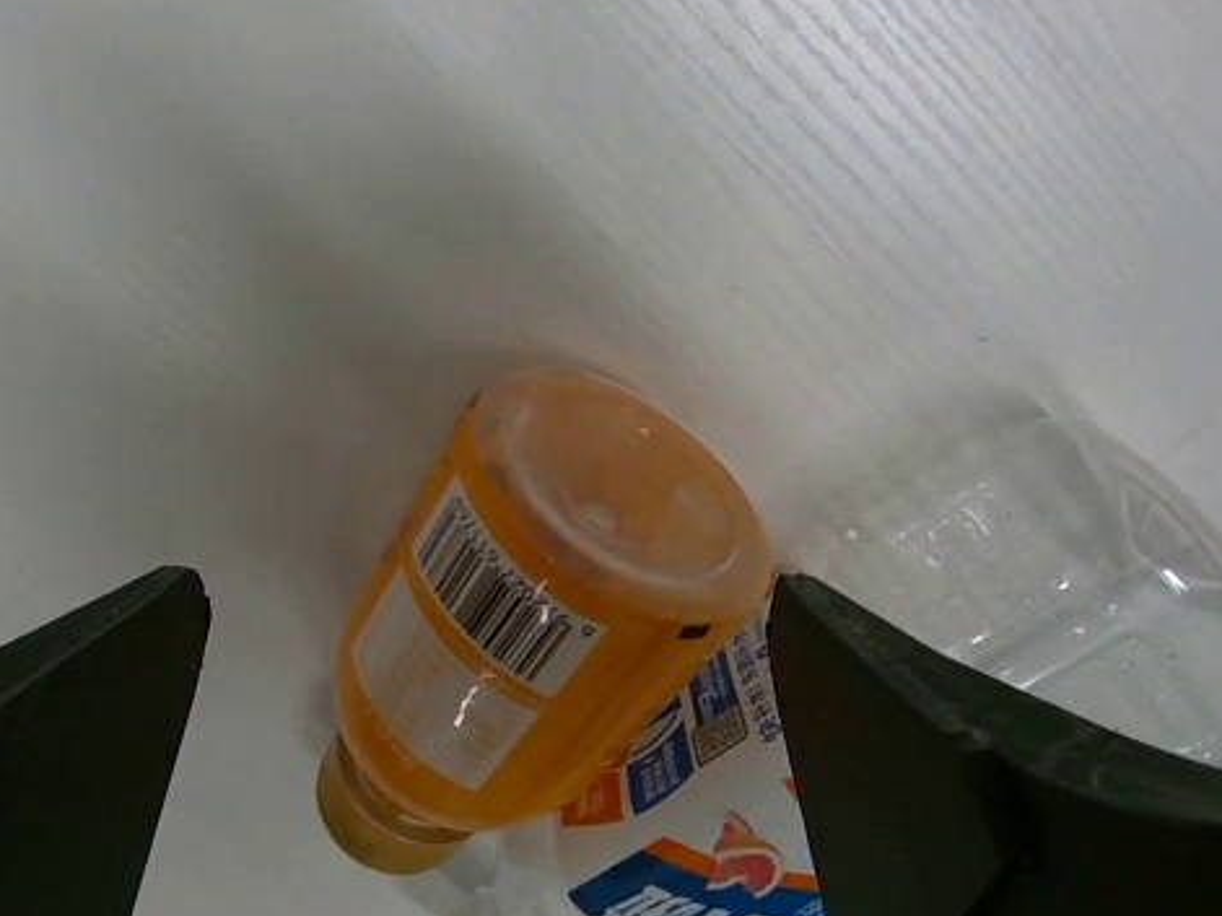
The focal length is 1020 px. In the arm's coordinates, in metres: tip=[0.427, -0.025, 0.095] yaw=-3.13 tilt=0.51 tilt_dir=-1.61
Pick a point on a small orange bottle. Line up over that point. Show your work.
Small orange bottle: at (538, 600)
Spot straight below the gripper: (482, 545)
Error right in the image ≈ 0.009 m
Error up in the image ≈ -0.008 m
Image right, in the arm's axes = (cos(yaw), sin(yaw)) = (cos(-3.13), sin(-3.13)) = (-1.000, -0.012)
Image up, in the arm's axes = (-sin(yaw), cos(yaw)) = (0.012, -1.000)
Move = error right * image right + error up * image up = 0.009 * (-1.000, -0.012) + (-0.008) * (0.012, -1.000) = (-0.009, 0.008) m
Target = tip + move = (0.427, -0.025) + (-0.009, 0.008) = (0.418, -0.017) m
Length of the move = sqrt((-0.009)^2 + 0.008^2) = 0.012 m
Lined up before moving (within 0.02 m)? 0.012 < 0.02, so yes
